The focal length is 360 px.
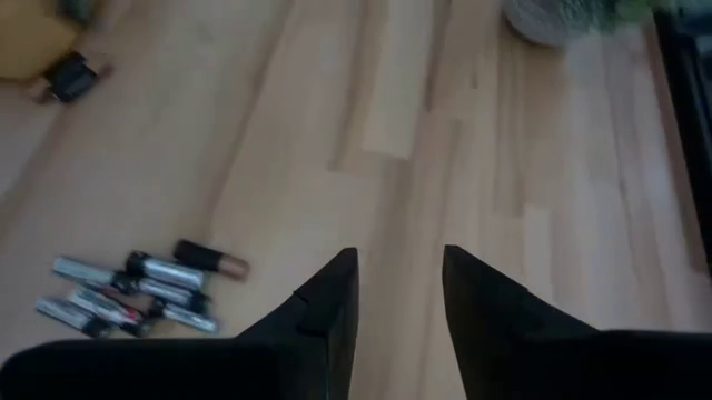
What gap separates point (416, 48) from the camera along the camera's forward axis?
342 mm

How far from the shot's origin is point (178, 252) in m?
0.235

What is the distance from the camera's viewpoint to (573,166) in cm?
31.1

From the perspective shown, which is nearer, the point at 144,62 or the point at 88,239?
the point at 88,239

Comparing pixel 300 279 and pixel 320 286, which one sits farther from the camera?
pixel 300 279

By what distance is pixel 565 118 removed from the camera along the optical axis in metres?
0.331

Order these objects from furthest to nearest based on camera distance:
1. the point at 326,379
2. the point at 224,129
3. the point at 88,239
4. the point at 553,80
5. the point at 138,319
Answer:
the point at 553,80
the point at 224,129
the point at 88,239
the point at 138,319
the point at 326,379

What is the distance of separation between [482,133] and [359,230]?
14.0 centimetres

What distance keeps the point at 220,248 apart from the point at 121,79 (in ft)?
0.553

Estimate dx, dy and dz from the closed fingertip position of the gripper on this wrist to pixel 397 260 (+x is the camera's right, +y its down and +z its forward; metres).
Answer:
(0.017, 0.023, 0.150)

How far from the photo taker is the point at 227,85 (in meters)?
0.300

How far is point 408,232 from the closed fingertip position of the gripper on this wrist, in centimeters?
16.2

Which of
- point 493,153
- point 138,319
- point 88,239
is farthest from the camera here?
point 493,153

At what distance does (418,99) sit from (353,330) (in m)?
0.265

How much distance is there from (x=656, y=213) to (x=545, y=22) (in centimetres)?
19.1

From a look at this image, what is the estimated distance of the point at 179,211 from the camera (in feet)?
0.835

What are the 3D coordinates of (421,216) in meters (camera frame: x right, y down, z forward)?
(0.047, 0.011, 0.276)

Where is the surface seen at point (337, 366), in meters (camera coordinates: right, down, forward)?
(-0.004, 0.033, 0.072)

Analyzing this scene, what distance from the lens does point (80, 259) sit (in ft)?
0.768

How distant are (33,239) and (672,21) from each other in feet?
1.951

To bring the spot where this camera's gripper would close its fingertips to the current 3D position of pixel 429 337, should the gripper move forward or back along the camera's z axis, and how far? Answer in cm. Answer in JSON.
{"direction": "forward", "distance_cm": 13.2}

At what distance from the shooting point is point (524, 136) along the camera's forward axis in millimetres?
317

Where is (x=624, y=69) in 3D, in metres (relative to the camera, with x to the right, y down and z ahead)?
(0.270, -0.135, 0.366)

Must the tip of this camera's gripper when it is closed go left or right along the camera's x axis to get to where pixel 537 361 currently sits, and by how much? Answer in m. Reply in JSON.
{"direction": "right", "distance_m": 0.017}

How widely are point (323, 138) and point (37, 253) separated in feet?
0.679

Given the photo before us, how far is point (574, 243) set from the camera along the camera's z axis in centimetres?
28.2

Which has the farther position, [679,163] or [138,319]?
[679,163]
